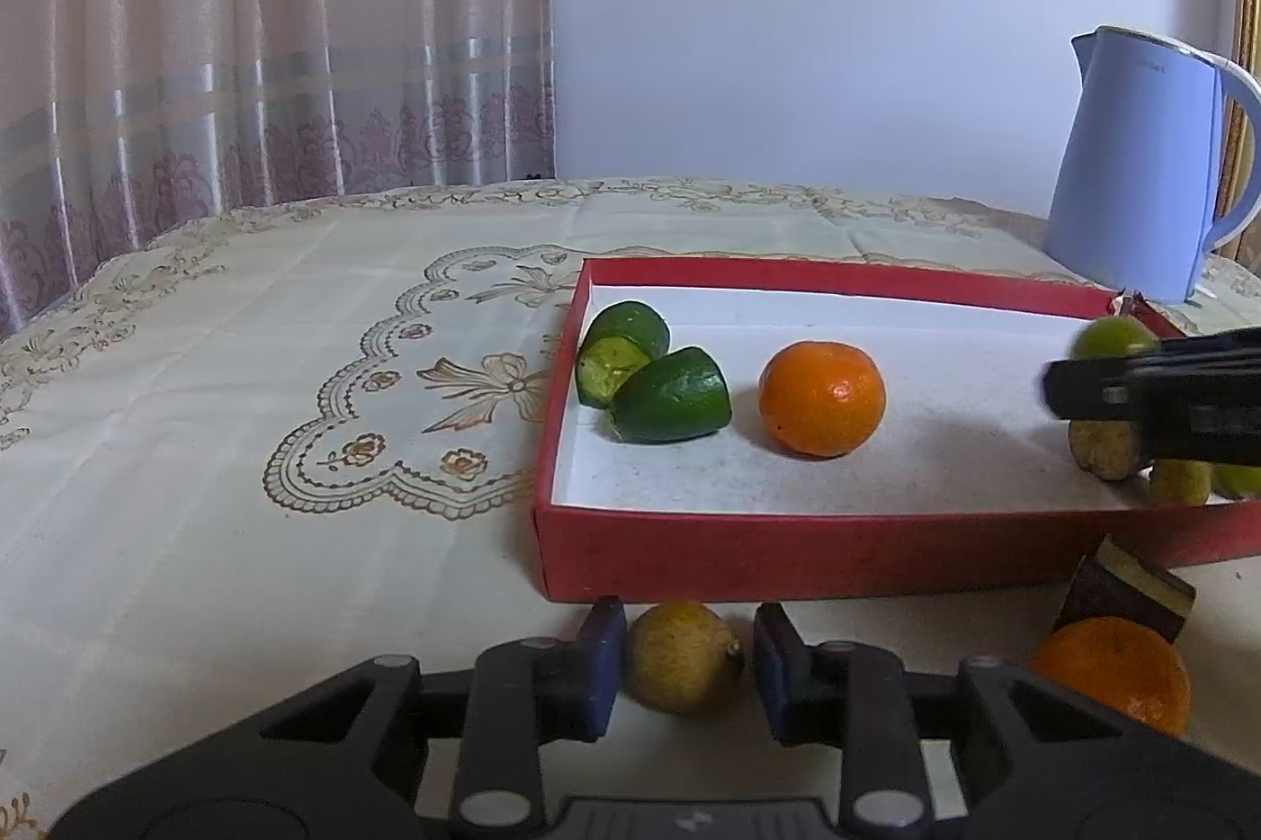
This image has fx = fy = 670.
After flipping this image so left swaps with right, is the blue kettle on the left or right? left
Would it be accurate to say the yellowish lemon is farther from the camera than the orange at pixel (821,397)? no
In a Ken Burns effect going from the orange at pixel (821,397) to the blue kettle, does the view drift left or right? right
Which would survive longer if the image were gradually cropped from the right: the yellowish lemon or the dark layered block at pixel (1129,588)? the yellowish lemon
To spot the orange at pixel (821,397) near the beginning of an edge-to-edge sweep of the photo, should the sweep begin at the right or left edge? right
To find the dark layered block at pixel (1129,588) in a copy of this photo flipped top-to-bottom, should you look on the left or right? right
